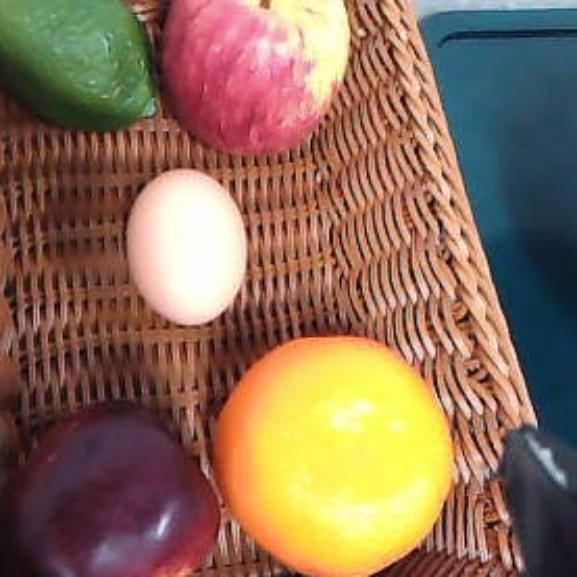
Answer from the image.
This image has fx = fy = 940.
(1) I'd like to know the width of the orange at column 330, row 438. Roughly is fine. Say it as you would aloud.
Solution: seven centimetres
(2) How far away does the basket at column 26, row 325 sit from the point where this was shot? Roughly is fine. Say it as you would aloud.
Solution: thirty-four centimetres
